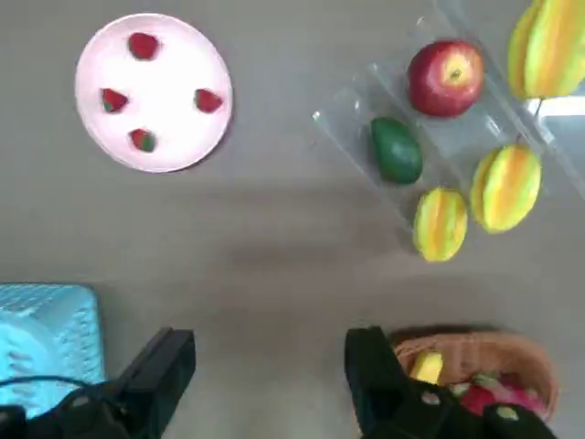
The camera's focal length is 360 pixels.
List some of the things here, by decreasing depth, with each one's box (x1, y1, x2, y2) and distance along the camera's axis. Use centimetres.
brown wicker basket: [394, 332, 559, 419]; 60.6 cm
clear plastic tray: [314, 8, 585, 229]; 53.6 cm
strawberry: [129, 129, 156, 153]; 48.2 cm
pink plate: [75, 14, 232, 173]; 47.9 cm
strawberry: [195, 89, 223, 113]; 47.3 cm
yellow star fruit: [413, 187, 468, 262]; 47.0 cm
strawberry: [101, 89, 128, 113]; 46.3 cm
strawberry: [128, 32, 160, 60]; 44.9 cm
green avocado: [370, 117, 422, 185]; 44.6 cm
yellow star fruit: [470, 144, 541, 233]; 39.9 cm
blue plastic basket: [0, 284, 106, 417]; 39.0 cm
red apple: [408, 40, 484, 117]; 35.6 cm
yellow star fruit: [508, 0, 585, 99]; 31.3 cm

